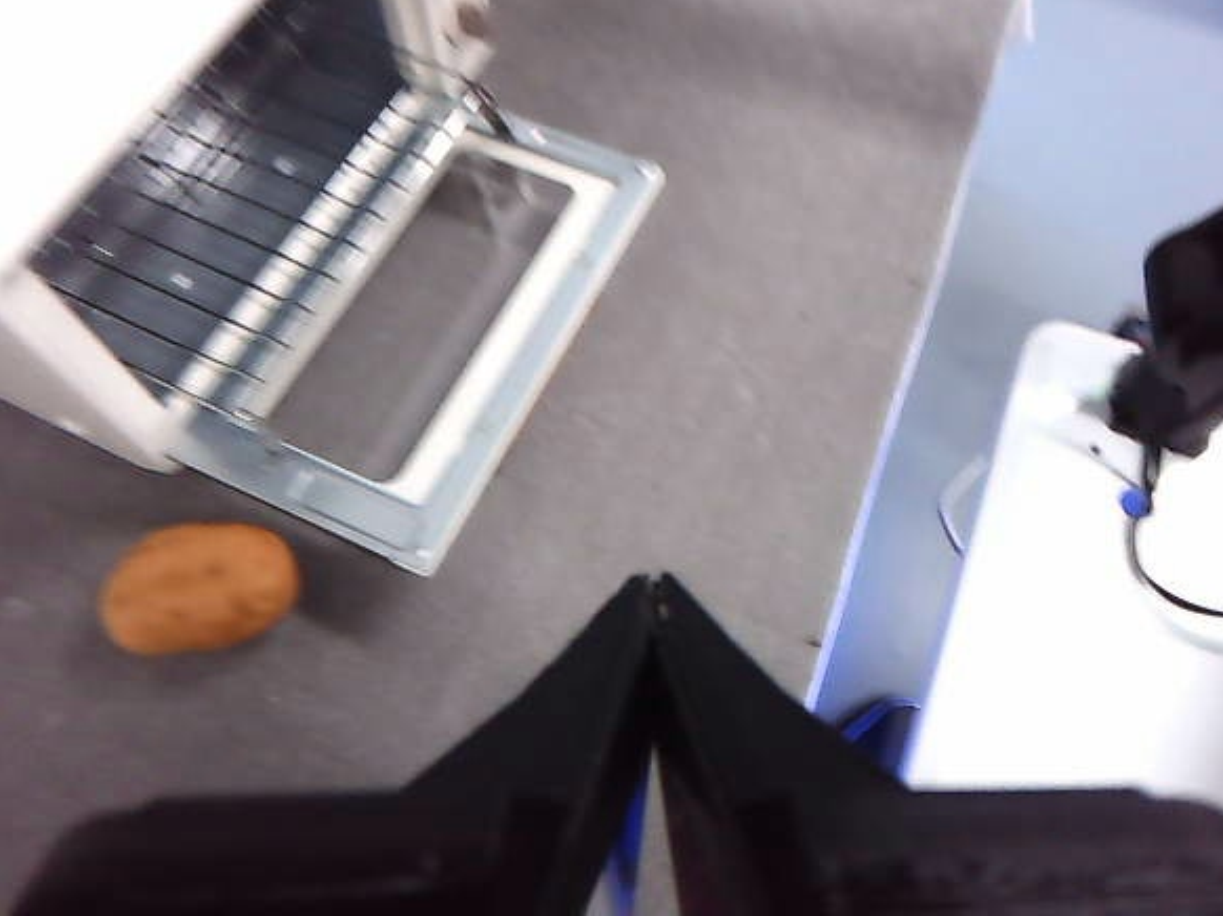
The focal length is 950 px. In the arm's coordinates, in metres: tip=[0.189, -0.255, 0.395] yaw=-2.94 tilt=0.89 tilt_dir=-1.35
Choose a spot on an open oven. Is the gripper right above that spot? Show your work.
Open oven: at (89, 15)
Spot straight below the gripper: (672, 887)
Gap right in the picture ≈ -0.254 m
Gap up in the picture ≈ 0.333 m
Picture right, in the arm's axes = (cos(yaw), sin(yaw)) = (cos(-2.94), sin(-2.94)) = (-0.980, -0.200)
Picture up, in the arm's axes = (-sin(yaw), cos(yaw)) = (0.200, -0.980)
Move = gap right × picture right + gap up × picture up = -0.254 × (-0.980, -0.200) + 0.333 × (0.200, -0.980) = (0.316, -0.276) m
New position = tip + move = (0.189, -0.255) + (0.316, -0.276) = (0.505, -0.531) m
Length of the move = √(0.316² + (-0.276)²) = 0.420 m
Lined up (within 0.02 m)? 0.420 ≥ 0.02, so no
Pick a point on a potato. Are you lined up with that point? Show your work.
Potato: at (200, 585)
Spot straight below the gripper: (672, 887)
Gap right in the picture ≈ -0.231 m
Gap up in the picture ≈ 0.131 m
Picture right, in the arm's axes = (cos(yaw), sin(yaw)) = (cos(-2.94), sin(-2.94)) = (-0.980, -0.200)
Picture up, in the arm's axes = (-sin(yaw), cos(yaw)) = (0.200, -0.980)
Move = gap right × picture right + gap up × picture up = -0.231 × (-0.980, -0.200) + 0.131 × (0.200, -0.980) = (0.253, -0.082) m
New position = tip + move = (0.189, -0.255) + (0.253, -0.082) = (0.442, -0.337) m
Length of the move = √(0.253² + (-0.082)²) = 0.266 m
Lined up (within 0.02 m)? 0.266 ≥ 0.02, so no
